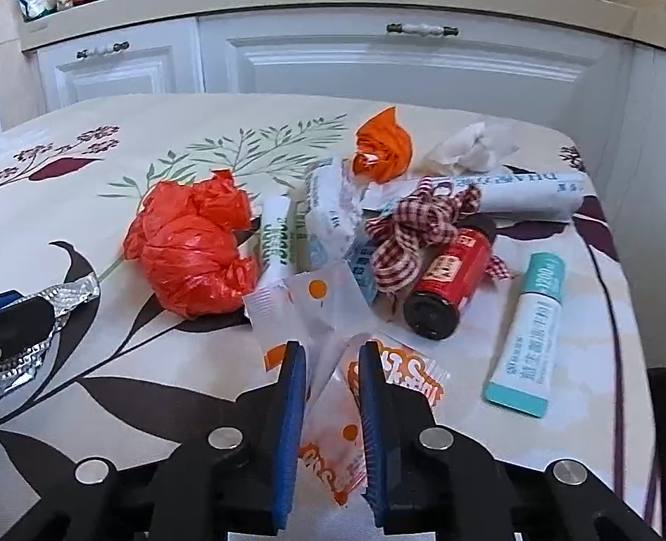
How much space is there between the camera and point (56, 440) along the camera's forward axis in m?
0.126

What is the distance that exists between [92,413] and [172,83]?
735 millimetres

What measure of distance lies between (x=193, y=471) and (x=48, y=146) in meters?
0.501

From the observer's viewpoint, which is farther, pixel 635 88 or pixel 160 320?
pixel 635 88

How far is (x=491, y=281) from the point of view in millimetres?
202

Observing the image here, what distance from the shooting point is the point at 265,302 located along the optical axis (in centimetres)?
14.6

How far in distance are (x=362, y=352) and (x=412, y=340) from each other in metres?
0.063

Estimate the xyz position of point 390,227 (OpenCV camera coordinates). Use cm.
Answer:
(2.5, -1.9, 18.8)

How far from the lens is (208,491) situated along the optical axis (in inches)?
2.53

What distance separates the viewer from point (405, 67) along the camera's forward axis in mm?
678

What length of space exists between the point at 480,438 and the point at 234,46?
0.747 meters

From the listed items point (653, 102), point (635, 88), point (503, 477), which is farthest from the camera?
point (635, 88)

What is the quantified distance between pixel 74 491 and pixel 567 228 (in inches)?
10.58

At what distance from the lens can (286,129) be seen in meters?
0.400

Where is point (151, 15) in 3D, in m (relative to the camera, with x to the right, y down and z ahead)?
(-0.331, -0.455, 0.635)

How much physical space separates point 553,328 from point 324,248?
4.00 inches

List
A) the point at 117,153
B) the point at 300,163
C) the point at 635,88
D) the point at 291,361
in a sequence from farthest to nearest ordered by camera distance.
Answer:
the point at 635,88 > the point at 117,153 > the point at 300,163 > the point at 291,361

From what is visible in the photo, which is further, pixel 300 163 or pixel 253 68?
pixel 253 68

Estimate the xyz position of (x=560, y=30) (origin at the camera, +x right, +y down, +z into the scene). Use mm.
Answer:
(400, -415, 599)

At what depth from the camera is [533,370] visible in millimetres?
149

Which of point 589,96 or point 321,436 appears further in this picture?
point 589,96

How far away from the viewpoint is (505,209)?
0.239 metres

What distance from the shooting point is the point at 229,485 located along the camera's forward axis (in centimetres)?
7.1
